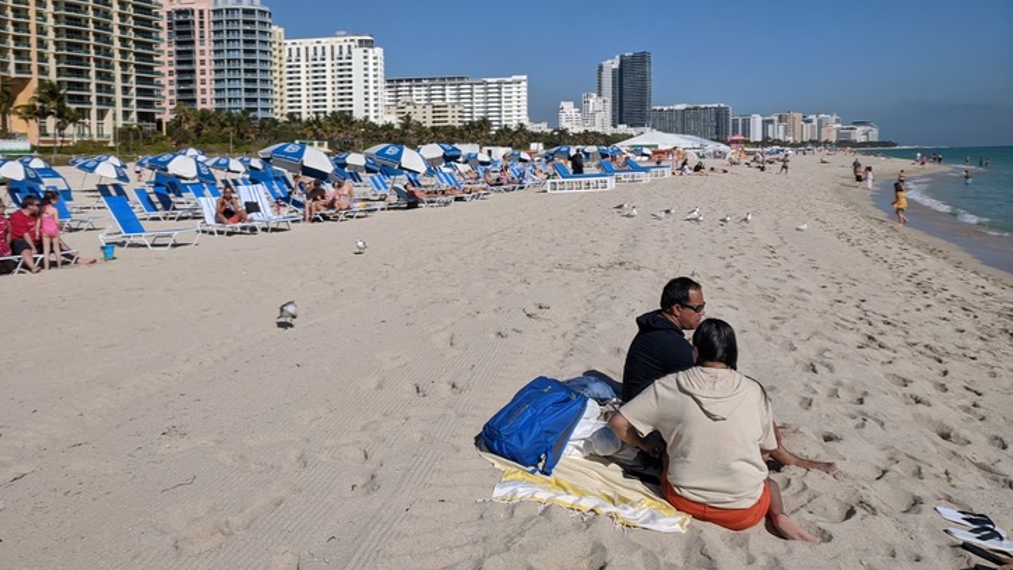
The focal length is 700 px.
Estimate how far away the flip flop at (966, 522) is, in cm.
273.2
